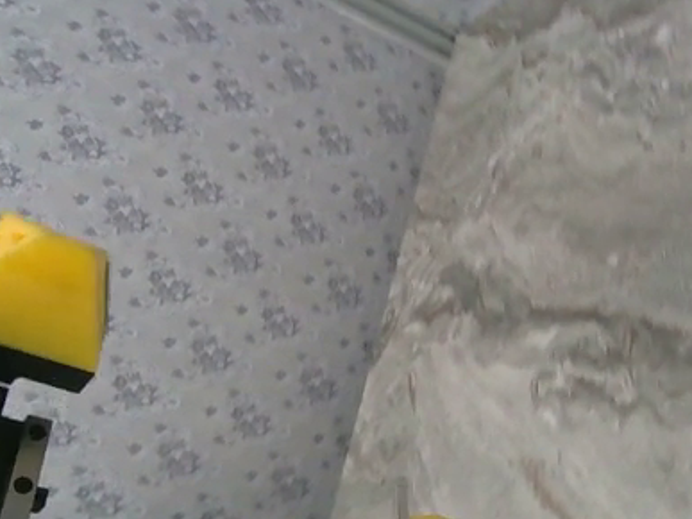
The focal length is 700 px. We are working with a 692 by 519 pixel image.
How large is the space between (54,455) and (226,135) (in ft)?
1.27

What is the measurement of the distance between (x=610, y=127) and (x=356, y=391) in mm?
453

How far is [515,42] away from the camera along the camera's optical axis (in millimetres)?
712

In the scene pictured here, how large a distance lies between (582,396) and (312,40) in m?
0.59

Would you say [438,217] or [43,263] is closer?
[43,263]

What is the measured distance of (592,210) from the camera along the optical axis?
499mm

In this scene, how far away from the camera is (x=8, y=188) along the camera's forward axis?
2.396ft

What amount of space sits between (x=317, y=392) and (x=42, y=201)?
360 millimetres

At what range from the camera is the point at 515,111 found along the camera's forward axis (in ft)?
2.17

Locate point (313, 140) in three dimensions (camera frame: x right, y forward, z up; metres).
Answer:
(-0.037, 0.857, 0.143)

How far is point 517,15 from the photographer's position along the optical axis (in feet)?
2.39

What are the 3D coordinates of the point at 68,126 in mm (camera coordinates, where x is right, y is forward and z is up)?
(-288, 759, 139)

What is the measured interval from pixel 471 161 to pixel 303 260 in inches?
9.35

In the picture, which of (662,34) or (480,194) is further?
(480,194)

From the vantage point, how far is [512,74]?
695mm

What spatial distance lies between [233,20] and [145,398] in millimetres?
442

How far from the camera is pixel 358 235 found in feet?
2.83

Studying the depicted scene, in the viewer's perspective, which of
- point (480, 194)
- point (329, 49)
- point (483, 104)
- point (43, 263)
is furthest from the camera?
point (329, 49)

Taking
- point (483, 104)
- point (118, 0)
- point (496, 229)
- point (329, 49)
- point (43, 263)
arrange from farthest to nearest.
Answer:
point (329, 49), point (118, 0), point (483, 104), point (496, 229), point (43, 263)

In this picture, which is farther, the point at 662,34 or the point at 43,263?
the point at 662,34

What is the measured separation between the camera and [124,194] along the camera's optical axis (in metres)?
0.77

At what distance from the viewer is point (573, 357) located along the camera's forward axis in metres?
0.47

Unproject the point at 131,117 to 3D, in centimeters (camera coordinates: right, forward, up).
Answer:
(-23.1, 78.3, 15.3)
